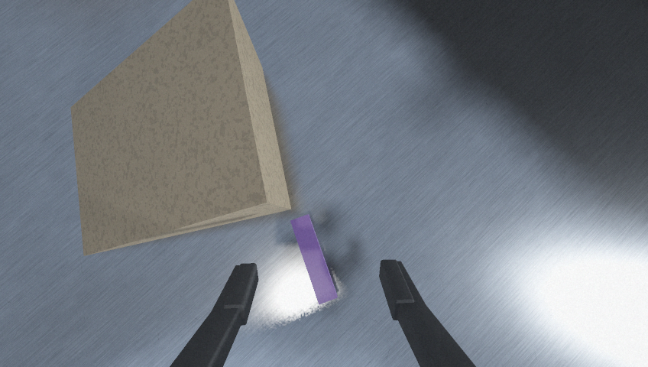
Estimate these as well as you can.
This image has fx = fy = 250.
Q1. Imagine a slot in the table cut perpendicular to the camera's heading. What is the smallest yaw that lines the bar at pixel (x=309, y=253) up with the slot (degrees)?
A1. 70 deg

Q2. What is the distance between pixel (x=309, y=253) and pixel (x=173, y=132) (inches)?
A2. 5 in

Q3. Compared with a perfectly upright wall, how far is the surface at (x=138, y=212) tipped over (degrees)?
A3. 63 deg

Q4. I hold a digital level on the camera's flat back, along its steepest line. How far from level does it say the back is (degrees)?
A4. 8 deg

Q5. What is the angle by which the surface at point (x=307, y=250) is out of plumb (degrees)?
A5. 90 deg

